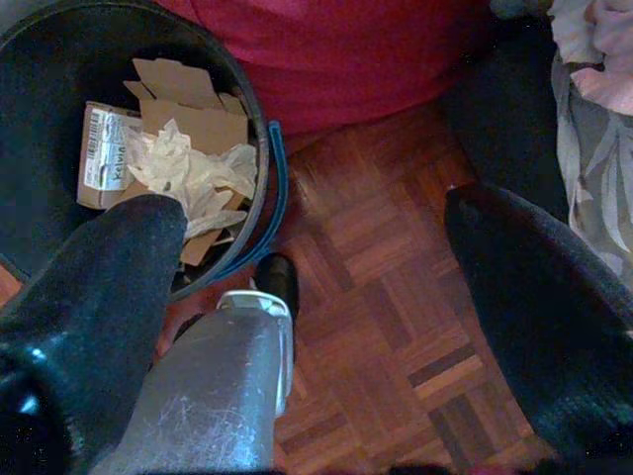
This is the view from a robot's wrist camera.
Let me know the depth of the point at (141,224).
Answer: 82mm
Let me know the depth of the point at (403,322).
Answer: 641mm
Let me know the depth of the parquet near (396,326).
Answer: 642mm
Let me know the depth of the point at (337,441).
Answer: 660mm
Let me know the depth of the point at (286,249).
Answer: 643mm
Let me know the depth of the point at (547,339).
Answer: 66mm
